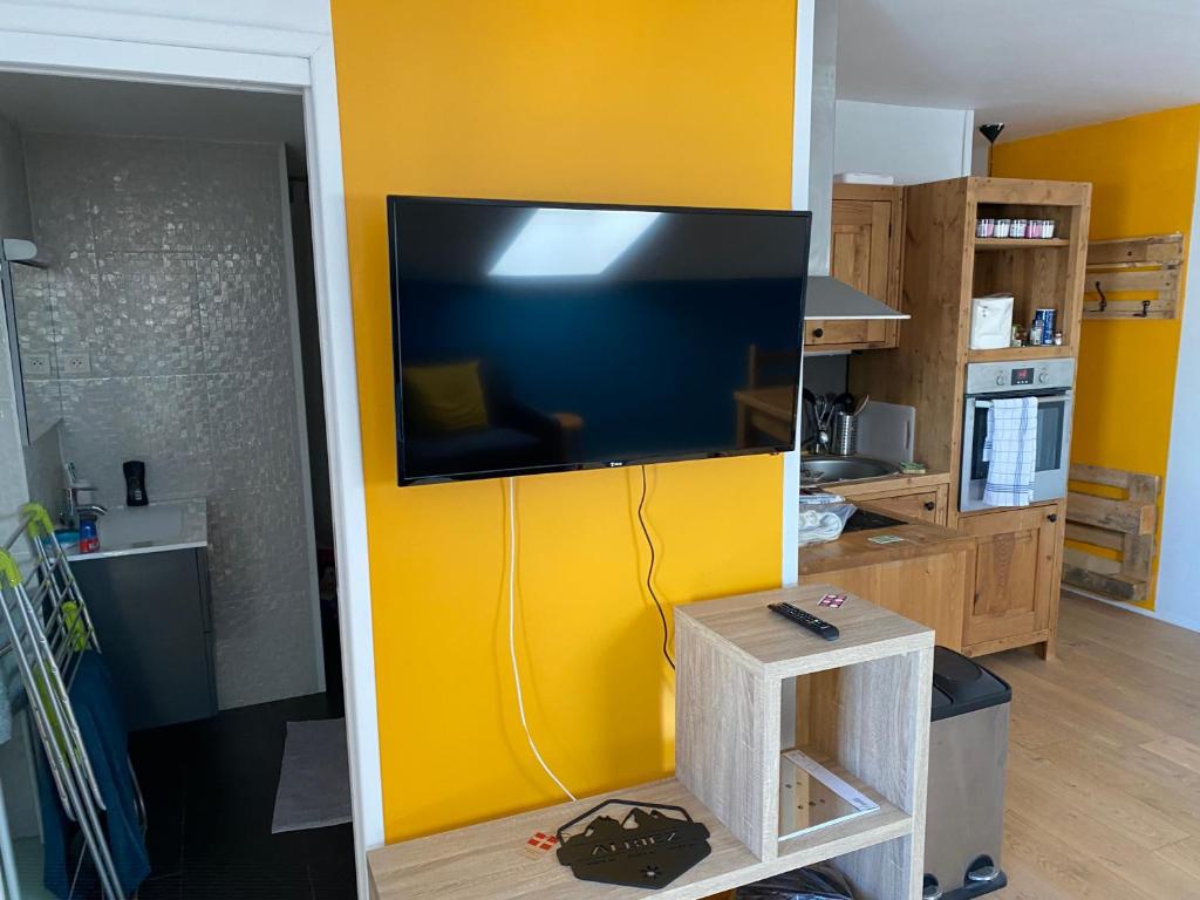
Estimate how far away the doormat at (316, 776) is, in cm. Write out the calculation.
Edges: (311, 720), (311, 829)
Actual span across the line of sight ≈ 36.7 cm
Span in pixels = 829 − 720 = 109 px
Focal length ≈ 860 px
Depth = focal length × actual span ÷ span in pixels = 860 × 36.7 ÷ 109 = 289.6 cm
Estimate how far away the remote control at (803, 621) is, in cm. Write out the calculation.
Edges: (771, 603), (838, 638)
Actual span across the line of sight ≈ 15.8 cm
Span in pixels = √((838 − 771)² + (638 − 603)²) = 76 px
Depth = focal length × actual span ÷ span in pixels = 860 × 15.8 ÷ 76 = 178.8 cm
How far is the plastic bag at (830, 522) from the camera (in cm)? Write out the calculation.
Edges: (799, 510), (855, 510)
Actual span across the line of sight ≈ 17.5 cm
Span in pixels = 855 − 799 = 56 px
Depth = focal length × actual span ÷ span in pixels = 860 × 17.5 ÷ 56 = 268.8 cm
